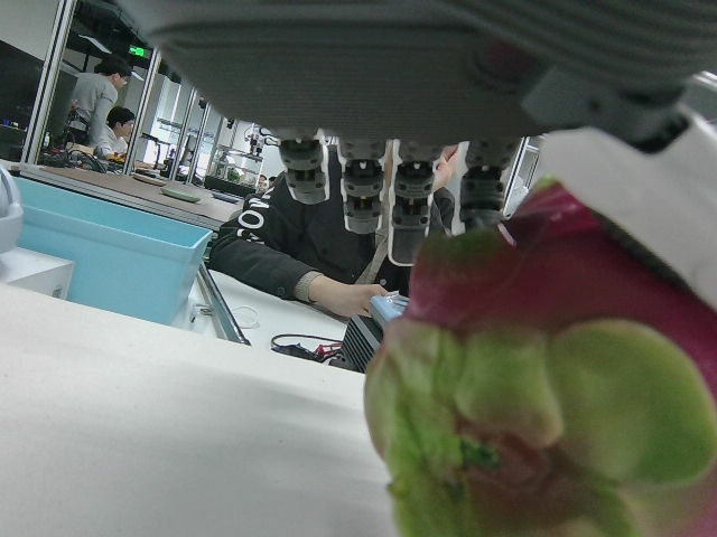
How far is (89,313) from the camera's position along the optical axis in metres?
0.306

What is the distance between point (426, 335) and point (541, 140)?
38 millimetres

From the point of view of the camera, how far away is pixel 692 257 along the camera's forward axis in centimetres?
7.1

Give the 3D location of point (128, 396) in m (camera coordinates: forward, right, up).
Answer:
(0.233, -0.104, -0.059)

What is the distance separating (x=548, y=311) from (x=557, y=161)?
2.3 centimetres

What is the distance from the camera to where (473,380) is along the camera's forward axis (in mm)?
83

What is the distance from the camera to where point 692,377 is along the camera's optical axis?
73 millimetres

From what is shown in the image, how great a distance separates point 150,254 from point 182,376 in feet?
0.893

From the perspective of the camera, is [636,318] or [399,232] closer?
[636,318]

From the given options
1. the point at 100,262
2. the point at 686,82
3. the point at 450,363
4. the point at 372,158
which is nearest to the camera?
the point at 686,82

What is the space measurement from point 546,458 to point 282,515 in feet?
0.467

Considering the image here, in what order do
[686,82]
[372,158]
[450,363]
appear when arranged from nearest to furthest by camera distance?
[686,82], [450,363], [372,158]

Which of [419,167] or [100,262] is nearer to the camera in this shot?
[419,167]

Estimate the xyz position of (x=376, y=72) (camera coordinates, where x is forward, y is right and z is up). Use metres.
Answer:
(0.077, 0.002, 0.029)

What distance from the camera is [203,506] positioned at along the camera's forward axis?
0.181m

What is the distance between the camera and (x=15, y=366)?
0.218 m

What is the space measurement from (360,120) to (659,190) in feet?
0.152

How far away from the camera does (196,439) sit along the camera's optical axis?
22.2 cm

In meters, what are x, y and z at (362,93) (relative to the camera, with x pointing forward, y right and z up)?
(0.081, 0.000, 0.027)

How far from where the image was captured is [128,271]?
510 mm

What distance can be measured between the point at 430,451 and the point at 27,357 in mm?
214

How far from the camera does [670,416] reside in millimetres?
73

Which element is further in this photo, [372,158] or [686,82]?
[372,158]
